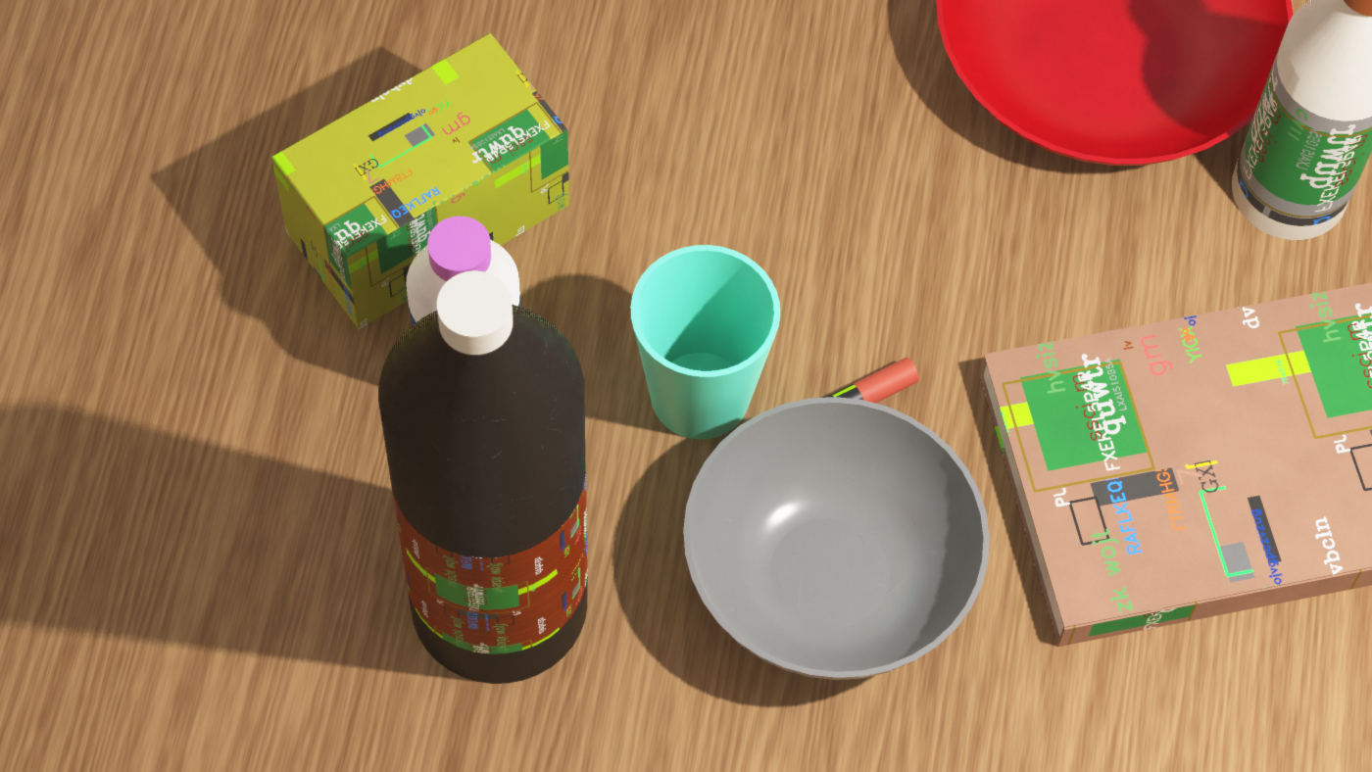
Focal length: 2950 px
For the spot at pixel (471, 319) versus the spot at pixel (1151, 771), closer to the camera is the spot at pixel (471, 319).
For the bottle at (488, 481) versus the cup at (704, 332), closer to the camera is the bottle.
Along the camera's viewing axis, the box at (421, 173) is 1.48 metres out.
